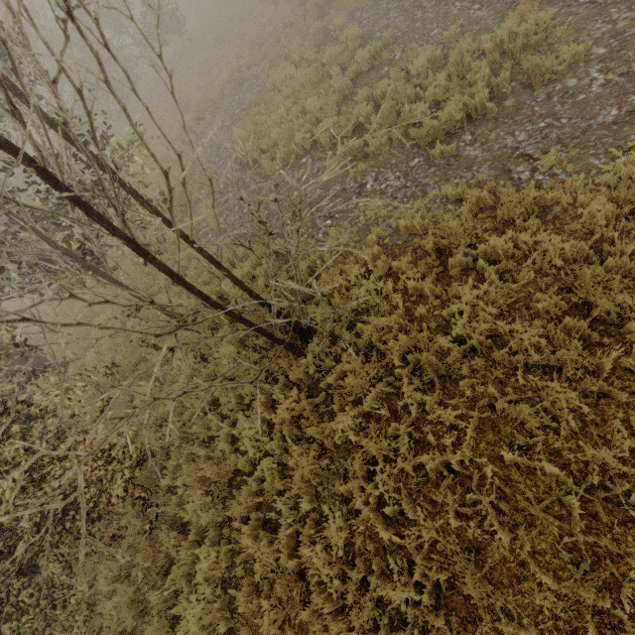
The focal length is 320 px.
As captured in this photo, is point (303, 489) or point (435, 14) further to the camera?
point (435, 14)

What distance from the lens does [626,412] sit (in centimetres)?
342

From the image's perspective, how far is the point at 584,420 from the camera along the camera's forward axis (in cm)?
356

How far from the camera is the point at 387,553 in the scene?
393 centimetres

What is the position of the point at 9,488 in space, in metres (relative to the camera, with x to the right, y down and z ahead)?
(-3.46, 1.92, 3.56)

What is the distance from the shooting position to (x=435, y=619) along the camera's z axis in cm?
328

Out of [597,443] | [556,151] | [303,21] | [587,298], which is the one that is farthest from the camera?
[303,21]

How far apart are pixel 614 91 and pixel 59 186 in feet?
25.9

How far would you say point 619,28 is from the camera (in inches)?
225

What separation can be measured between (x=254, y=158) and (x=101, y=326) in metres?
9.83

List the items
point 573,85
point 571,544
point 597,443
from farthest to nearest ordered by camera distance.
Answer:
1. point 573,85
2. point 597,443
3. point 571,544

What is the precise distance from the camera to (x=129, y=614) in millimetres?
4691

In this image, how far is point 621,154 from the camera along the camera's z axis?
4.59 metres

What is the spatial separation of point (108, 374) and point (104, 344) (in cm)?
313

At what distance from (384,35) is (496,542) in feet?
41.5

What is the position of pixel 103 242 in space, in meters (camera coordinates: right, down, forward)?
(-4.96, -1.74, 7.37)

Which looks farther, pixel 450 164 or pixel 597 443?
pixel 450 164

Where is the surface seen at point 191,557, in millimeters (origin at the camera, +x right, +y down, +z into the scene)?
(-1970, 3762, 4984)

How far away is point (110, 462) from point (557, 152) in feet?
27.4

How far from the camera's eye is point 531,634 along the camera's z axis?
295 centimetres

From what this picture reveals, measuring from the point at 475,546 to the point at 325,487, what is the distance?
199cm

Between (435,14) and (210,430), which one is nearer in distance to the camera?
(210,430)

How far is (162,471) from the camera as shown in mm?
6293
